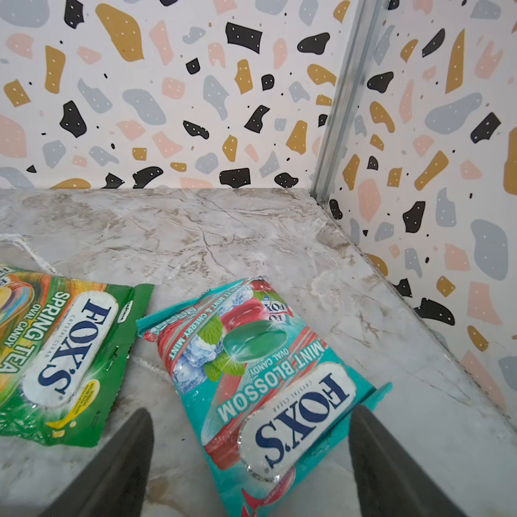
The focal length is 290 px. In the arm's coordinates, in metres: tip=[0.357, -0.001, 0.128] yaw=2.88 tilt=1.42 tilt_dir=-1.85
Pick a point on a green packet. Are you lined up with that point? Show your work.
Green packet: pixel (1, 345)
Where the gripper would land if lowered straight down: below the image
Offset right in the image ≈ -0.159 m
Offset up in the image ≈ 0.081 m
Image right, in the arm's axes = (cos(yaw), sin(yaw)) = (cos(2.88), sin(2.88)) = (-0.966, 0.259)
Image up, in the arm's axes = (-sin(yaw), cos(yaw)) = (-0.259, -0.966)
Move = offset right * image right + offset up * image up = -0.159 * (-0.966, 0.259) + 0.081 * (-0.259, -0.966) = (0.133, -0.119) m
Target = tip + move = (0.357, -0.001) + (0.133, -0.119) = (0.490, -0.120) m
Length of the move = sqrt(0.133^2 + (-0.119)^2) = 0.178 m
Lined up (within 0.02 m)? 0.178 >= 0.02, so no
